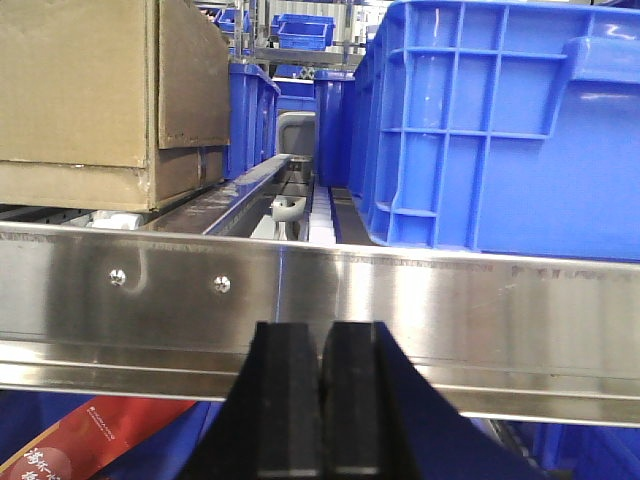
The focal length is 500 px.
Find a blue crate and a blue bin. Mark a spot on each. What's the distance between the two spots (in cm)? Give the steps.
Blue crate: at (254, 92), depth ~ 71.9 cm
Blue bin: at (334, 85), depth ~ 72.1 cm
Offset across the image ~ 11.6 cm
Depth offset = 72.1 - 71.9 = 0.2 cm
Distance = sqrt(offset across the image**2 + depth offset**2) = sqrt(11.6**2 + 0.2**2) = 11.6 cm
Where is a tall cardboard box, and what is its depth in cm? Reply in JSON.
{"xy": [114, 85], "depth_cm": 38.5}
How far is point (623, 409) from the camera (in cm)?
29.1
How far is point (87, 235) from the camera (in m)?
0.265
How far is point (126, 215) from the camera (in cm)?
40.9
